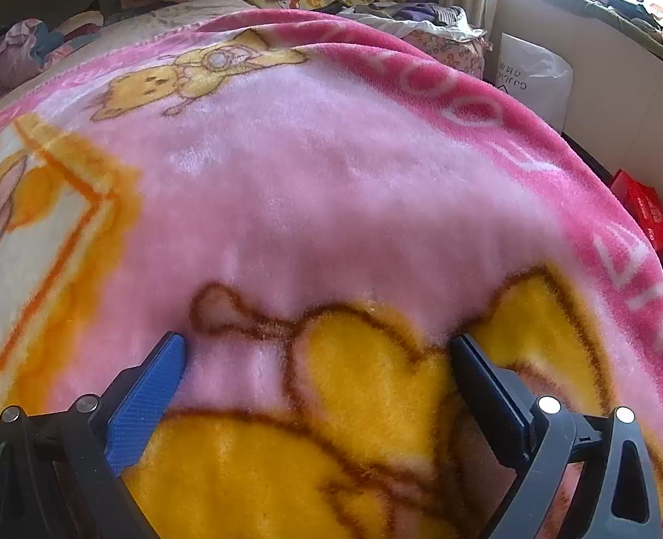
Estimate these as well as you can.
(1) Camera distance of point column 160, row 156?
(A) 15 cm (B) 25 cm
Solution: (A)
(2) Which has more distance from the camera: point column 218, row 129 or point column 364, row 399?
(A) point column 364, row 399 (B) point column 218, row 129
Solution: (B)
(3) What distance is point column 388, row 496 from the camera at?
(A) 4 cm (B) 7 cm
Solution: (B)
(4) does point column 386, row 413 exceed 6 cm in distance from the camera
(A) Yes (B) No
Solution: (A)
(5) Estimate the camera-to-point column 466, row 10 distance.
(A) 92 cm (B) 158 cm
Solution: (A)
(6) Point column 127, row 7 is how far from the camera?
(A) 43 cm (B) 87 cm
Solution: (B)
